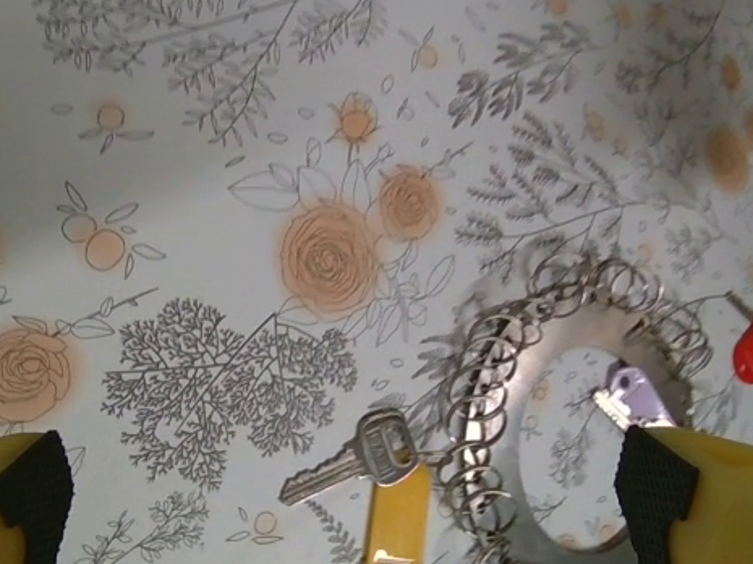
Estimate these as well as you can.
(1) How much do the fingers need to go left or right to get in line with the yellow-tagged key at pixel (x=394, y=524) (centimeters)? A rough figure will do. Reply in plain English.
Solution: Looks like 2cm right.
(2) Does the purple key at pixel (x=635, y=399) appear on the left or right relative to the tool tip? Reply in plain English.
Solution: The answer is right.
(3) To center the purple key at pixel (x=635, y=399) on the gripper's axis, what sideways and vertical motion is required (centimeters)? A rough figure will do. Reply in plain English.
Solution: You'd move 14cm right and 13cm down.
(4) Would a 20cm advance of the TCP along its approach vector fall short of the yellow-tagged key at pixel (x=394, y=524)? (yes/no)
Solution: No
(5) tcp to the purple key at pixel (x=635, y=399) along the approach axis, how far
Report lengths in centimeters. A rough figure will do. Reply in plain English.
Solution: 16cm.
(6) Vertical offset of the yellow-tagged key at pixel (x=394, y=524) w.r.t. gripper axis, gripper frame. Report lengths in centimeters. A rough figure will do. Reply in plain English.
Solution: The yellow-tagged key at pixel (x=394, y=524) is 12cm down.
